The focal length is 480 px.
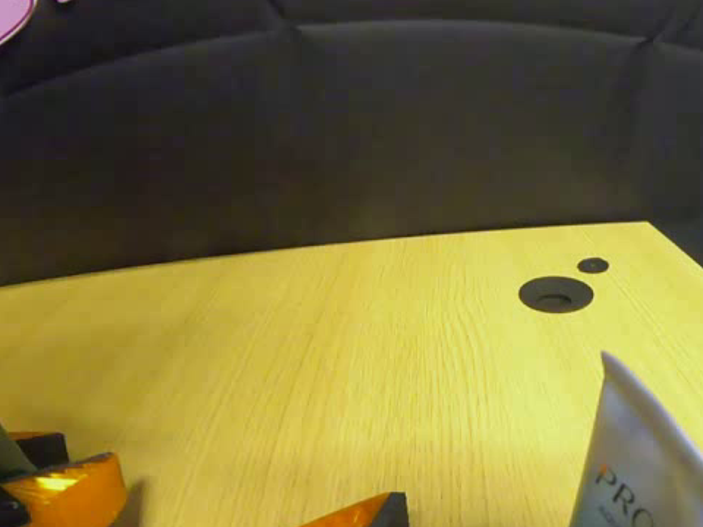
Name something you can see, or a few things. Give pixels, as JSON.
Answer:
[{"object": "white-to-blue tube", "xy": [652, 516]}]

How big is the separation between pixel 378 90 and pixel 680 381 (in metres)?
0.328

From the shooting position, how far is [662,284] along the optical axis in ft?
0.977

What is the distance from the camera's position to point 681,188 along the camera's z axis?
1.226ft

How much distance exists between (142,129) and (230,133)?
94mm

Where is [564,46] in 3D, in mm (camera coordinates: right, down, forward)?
(156, -209, 320)

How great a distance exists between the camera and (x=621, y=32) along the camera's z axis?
304 millimetres

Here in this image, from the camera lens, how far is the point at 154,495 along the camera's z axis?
0.210 meters

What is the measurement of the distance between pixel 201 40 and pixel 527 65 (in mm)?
275

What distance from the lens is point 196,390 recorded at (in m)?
0.291

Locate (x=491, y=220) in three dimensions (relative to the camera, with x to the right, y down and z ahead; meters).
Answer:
(0.130, -0.047, 0.426)

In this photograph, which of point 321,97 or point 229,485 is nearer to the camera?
point 229,485

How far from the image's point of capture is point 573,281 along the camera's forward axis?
1.067 ft

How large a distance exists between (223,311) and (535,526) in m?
0.302

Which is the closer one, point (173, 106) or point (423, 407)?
point (423, 407)

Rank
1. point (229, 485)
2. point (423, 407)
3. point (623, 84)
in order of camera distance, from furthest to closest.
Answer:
point (623, 84) > point (423, 407) > point (229, 485)

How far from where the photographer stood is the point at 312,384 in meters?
0.276

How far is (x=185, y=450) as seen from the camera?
0.787ft
